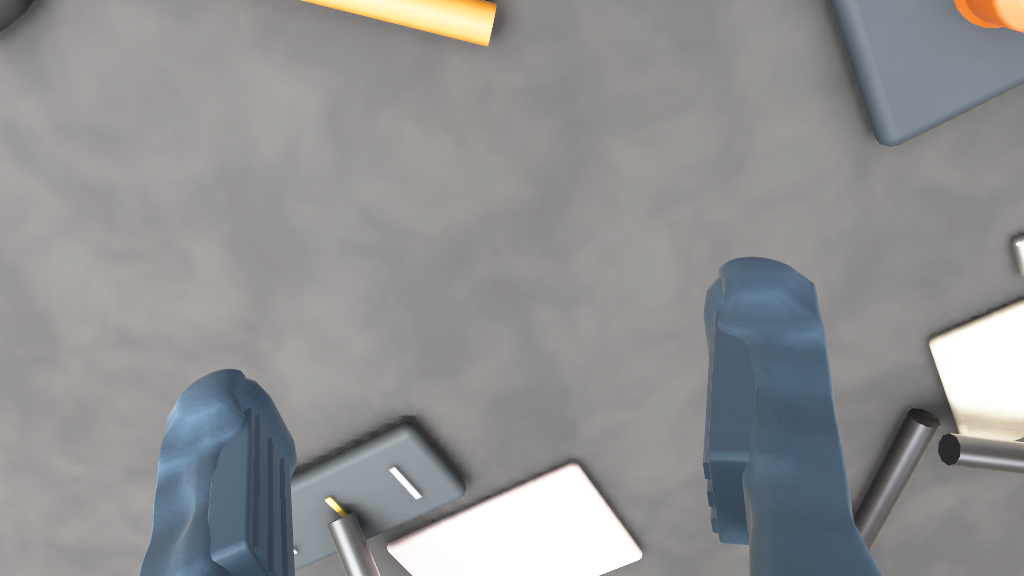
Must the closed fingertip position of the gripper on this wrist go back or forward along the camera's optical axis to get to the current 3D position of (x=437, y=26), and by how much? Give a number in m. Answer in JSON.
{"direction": "forward", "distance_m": 0.145}

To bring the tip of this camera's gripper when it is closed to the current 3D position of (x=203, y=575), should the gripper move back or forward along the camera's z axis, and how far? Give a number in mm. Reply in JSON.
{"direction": "back", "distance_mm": 35}

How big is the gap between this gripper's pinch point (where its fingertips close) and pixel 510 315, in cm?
22.8

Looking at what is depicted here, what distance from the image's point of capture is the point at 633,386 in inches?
14.73

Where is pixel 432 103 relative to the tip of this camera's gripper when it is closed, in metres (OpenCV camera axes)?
(-0.029, -0.090, 0.175)

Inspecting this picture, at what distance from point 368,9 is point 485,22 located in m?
0.044

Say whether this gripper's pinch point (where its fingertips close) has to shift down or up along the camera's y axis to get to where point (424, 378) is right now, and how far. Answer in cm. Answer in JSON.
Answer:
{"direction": "down", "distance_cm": 3.4}

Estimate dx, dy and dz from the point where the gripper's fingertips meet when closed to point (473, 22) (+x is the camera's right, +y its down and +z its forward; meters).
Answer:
(-0.010, -0.113, 0.144)

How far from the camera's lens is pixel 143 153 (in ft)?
1.002

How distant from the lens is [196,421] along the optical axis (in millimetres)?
110

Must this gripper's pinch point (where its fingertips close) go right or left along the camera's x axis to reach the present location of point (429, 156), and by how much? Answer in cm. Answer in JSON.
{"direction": "left", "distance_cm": 3.2}

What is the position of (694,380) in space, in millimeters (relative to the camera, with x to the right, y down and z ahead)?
(96, 49, 373)

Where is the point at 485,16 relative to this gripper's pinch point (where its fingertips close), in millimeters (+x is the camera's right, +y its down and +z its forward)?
(-6, -115, 144)

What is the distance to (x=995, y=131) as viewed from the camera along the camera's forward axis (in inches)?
12.12

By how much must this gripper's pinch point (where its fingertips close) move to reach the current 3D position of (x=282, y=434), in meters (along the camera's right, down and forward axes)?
(-0.035, 0.012, -0.002)

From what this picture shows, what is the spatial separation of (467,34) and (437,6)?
15 millimetres

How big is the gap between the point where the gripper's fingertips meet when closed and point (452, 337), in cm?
23.6

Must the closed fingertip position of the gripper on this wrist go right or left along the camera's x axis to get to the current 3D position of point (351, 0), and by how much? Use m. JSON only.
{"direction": "left", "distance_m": 0.055}

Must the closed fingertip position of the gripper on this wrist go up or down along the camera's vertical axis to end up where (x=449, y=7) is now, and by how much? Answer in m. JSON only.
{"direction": "up", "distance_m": 0.117}
